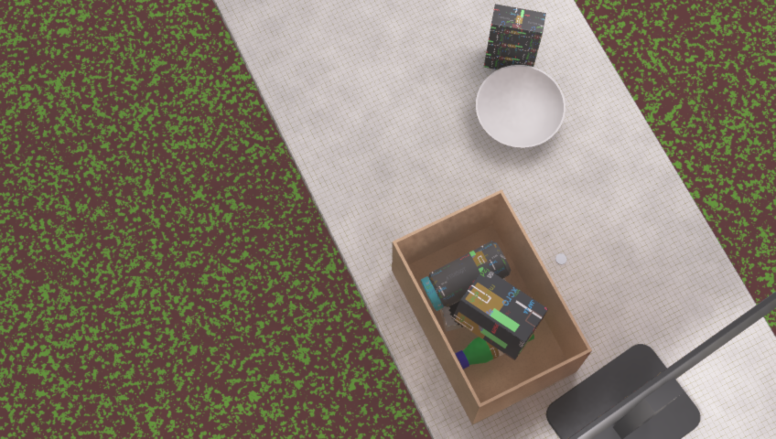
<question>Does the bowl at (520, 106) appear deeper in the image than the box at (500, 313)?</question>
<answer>Yes.</answer>
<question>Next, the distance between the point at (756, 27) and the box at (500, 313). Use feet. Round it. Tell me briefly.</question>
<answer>Estimated: 6 ft.</answer>
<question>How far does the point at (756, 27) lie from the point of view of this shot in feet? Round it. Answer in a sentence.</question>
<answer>That's 11 ft.</answer>
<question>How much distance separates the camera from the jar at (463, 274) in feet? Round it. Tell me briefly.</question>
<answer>7 ft.</answer>
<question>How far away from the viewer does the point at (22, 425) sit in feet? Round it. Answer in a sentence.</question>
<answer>The point at (22, 425) sits about 10 ft away.</answer>
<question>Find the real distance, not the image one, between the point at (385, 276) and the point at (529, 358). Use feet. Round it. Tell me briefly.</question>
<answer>About 1 ft apart.</answer>
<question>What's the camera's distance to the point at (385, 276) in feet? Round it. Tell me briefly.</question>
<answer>7 ft from the camera.</answer>
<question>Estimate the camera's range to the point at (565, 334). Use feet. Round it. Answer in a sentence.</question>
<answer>I'd estimate 7 ft.</answer>
